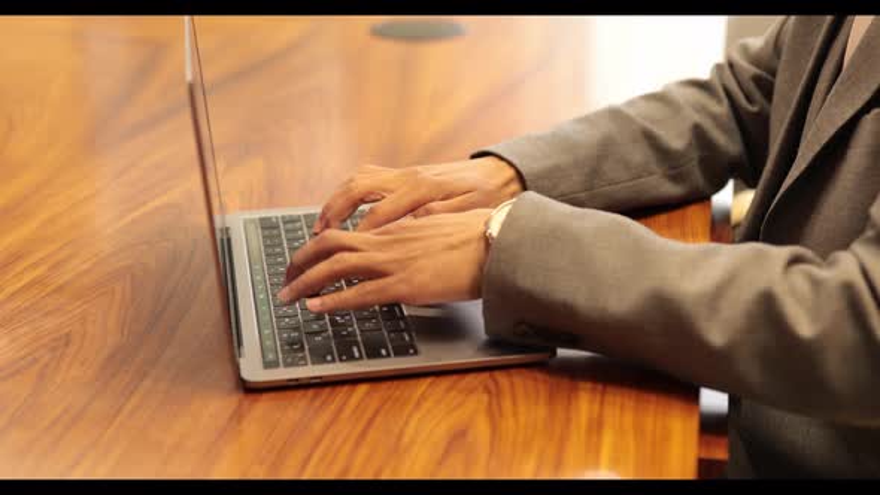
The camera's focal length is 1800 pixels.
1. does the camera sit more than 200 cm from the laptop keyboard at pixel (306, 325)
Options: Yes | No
No
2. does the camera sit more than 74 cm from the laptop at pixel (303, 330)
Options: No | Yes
Yes
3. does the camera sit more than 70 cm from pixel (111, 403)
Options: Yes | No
Yes
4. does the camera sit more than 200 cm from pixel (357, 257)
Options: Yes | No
No
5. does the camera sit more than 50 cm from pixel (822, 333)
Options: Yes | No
Yes
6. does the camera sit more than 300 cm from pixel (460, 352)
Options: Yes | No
No
